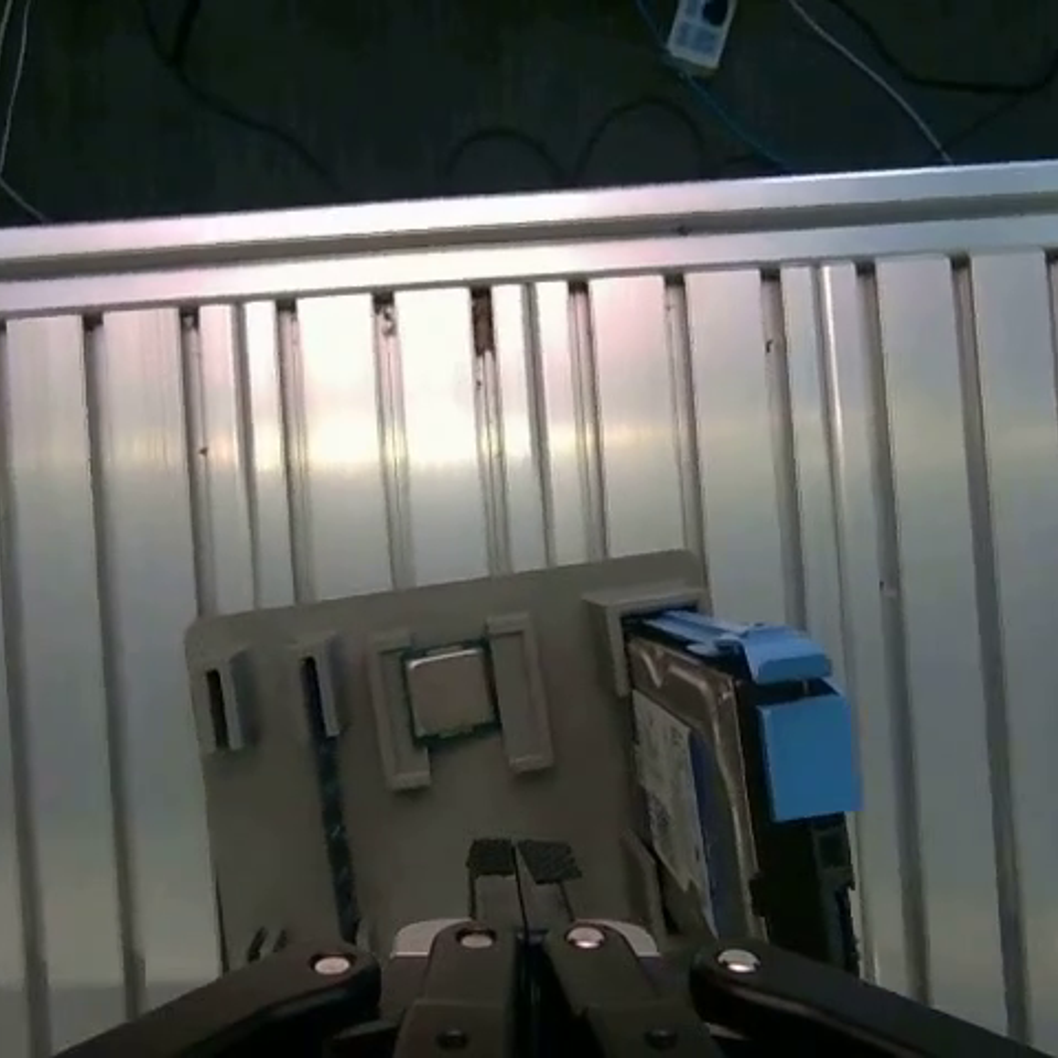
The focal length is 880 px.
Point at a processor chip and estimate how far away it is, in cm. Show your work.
Position in the image: (446, 688)
Edge pixels: (443, 649), (456, 734)
Size in the image = √((456 − 443)² + (734 − 649)²) = 86 px
Physical size ≈ 3.3 cm
Depth = focal length × physical size ÷ size in the image = 880 × 3.3 ÷ 86 = 33.8 cm
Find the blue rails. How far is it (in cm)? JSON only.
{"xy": [794, 728], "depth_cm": 19.5}
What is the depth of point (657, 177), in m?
1.207
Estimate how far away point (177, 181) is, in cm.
120.6
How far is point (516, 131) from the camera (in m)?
1.206
